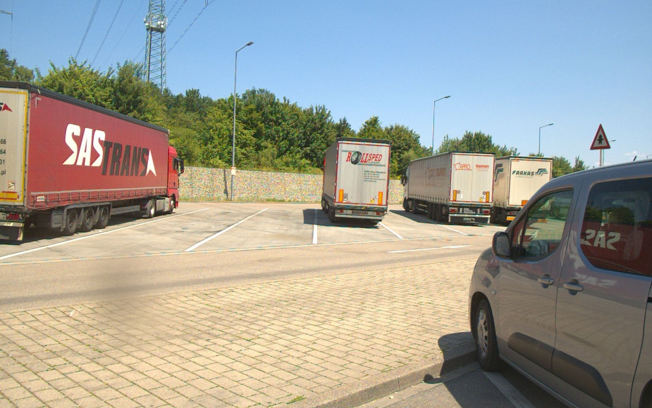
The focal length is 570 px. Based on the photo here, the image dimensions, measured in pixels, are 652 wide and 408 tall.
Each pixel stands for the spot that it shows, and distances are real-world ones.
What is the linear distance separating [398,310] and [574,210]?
3702 millimetres

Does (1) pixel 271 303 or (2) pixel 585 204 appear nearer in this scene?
(2) pixel 585 204

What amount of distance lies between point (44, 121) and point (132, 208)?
827 cm

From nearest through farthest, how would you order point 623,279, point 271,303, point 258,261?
point 623,279 < point 271,303 < point 258,261

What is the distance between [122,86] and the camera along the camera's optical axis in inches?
1734

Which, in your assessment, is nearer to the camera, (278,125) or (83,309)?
(83,309)

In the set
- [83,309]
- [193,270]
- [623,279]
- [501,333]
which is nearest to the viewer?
[623,279]

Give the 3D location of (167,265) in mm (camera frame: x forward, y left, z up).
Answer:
(12199, 3398, -1252)

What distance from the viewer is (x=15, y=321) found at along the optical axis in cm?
593

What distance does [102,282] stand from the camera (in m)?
9.63

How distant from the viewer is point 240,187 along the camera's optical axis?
49327mm

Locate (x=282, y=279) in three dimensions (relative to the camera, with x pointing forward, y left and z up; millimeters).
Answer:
(9200, 704, -1164)

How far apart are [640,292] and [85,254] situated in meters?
13.4

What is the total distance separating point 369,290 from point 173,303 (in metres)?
2.96

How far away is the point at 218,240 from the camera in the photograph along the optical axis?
1856 centimetres

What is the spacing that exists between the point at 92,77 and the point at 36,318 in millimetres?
42508

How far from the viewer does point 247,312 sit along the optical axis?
269 inches

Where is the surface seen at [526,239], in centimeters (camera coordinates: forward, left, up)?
(474, -167, -29)

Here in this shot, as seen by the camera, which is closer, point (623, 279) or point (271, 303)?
point (623, 279)

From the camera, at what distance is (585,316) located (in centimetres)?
348

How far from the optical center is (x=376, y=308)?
724 centimetres

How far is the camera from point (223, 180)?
1901 inches

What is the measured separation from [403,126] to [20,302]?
69653 mm
